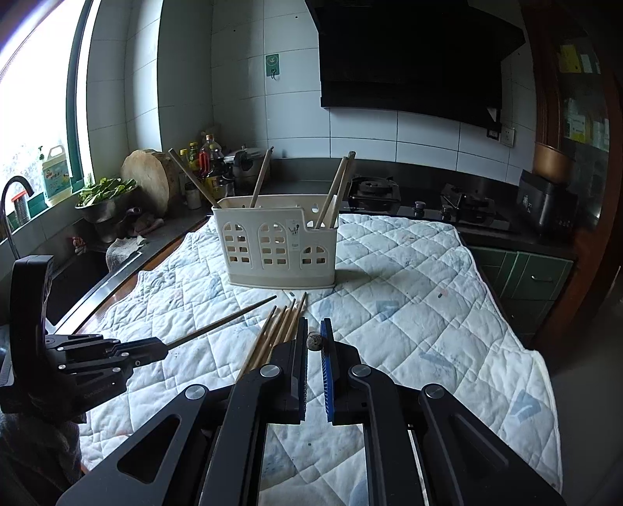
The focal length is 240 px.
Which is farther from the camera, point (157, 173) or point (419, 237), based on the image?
point (157, 173)

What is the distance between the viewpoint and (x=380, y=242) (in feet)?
1.779

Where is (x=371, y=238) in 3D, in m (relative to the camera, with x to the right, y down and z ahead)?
(0.145, -0.063, 0.556)

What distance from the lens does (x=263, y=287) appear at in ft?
1.340

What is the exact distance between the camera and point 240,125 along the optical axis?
111.0 centimetres

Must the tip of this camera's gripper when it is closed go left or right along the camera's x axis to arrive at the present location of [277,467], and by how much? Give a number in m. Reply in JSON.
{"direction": "left", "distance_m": 0.032}

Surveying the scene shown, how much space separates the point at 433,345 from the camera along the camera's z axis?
0.288 m

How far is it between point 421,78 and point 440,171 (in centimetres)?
48.0

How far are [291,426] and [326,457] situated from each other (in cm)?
5.0

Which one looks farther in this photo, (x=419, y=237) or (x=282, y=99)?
(x=282, y=99)

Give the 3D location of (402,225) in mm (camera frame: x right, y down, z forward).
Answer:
(252, -109, 620)

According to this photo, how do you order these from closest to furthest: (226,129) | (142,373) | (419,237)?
(142,373) → (419,237) → (226,129)

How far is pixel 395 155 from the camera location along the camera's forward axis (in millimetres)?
1048

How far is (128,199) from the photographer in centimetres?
67.7

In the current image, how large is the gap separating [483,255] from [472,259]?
1.007 ft

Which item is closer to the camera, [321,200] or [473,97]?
[321,200]

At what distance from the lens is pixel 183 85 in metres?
0.788

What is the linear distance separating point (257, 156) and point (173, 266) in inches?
28.33

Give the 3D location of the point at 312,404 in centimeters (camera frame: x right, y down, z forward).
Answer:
(0.2, 15.2, 23.0)

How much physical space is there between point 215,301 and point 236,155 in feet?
2.594

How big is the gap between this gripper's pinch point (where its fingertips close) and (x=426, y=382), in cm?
20.5

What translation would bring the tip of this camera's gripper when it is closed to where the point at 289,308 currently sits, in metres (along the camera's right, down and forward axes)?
(-0.032, 0.029, 0.225)

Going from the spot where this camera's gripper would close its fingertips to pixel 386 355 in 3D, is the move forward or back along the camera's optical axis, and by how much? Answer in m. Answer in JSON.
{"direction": "forward", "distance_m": 0.153}

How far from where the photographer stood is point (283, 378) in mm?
77

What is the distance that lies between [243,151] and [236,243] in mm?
781

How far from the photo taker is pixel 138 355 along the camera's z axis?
15.9 cm

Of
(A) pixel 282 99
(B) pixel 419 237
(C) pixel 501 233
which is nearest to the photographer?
(B) pixel 419 237
